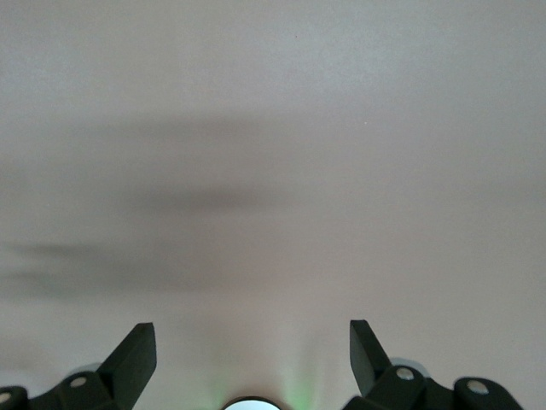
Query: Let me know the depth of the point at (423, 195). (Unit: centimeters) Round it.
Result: It's 52 centimeters away.
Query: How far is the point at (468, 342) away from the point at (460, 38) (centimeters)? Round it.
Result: About 53 centimeters, straight-line.
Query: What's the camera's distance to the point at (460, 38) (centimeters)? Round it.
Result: Roughly 45 centimeters.
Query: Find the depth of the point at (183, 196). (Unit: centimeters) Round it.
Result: Estimated at 52 centimeters.
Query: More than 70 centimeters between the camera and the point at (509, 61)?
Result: Nope.
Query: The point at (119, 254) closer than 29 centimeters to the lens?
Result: Nope.
